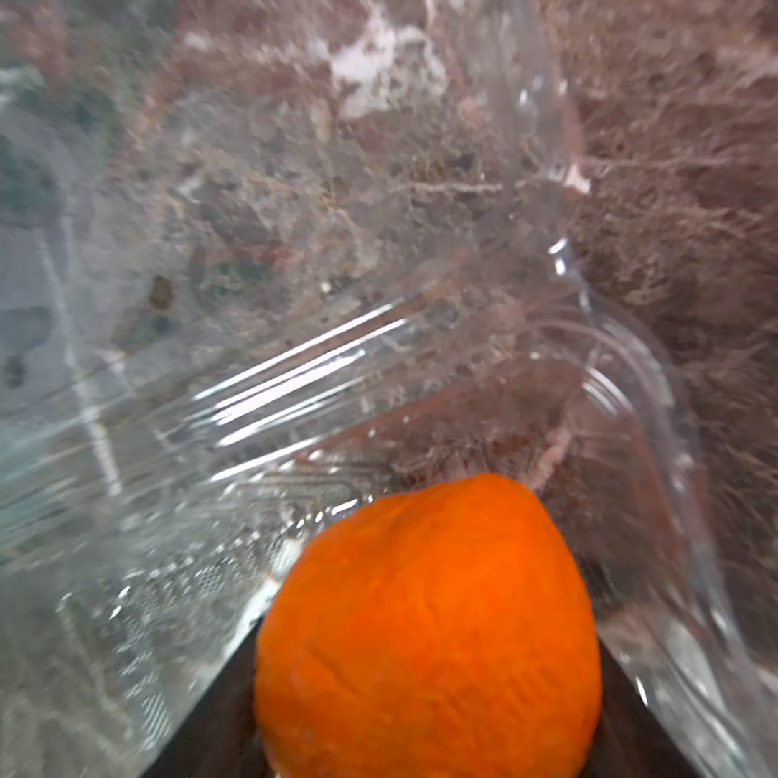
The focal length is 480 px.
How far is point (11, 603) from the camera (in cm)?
15.5
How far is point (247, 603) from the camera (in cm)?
13.8
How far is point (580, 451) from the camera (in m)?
0.12
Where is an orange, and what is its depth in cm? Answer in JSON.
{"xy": [431, 669], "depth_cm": 6.2}
